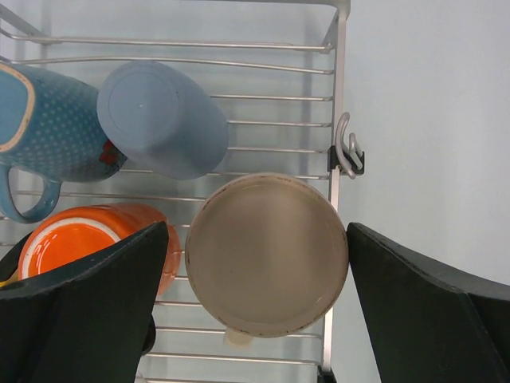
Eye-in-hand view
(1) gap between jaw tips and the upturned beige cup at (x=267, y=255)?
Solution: 1.6 cm.
